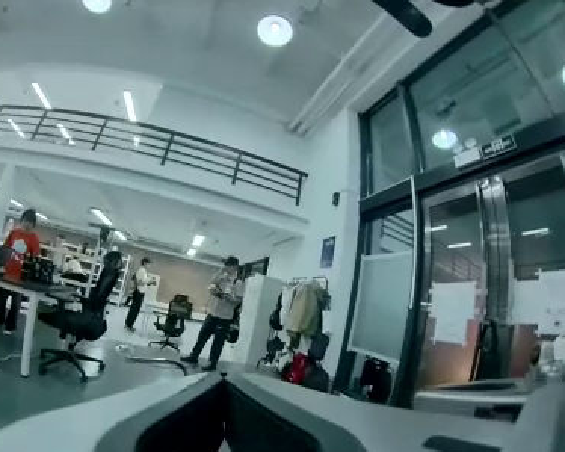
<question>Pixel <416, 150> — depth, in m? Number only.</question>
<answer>2.94</answer>
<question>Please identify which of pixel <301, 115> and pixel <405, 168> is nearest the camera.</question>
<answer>pixel <405, 168></answer>
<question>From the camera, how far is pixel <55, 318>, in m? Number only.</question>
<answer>1.22</answer>
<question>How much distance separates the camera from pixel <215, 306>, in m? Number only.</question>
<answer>2.79</answer>
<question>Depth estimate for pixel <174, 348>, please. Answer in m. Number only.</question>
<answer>3.56</answer>
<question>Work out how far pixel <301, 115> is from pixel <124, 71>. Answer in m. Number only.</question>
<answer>3.79</answer>
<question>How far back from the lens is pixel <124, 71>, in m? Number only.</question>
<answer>3.64</answer>
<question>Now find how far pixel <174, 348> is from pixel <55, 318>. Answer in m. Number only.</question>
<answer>2.81</answer>
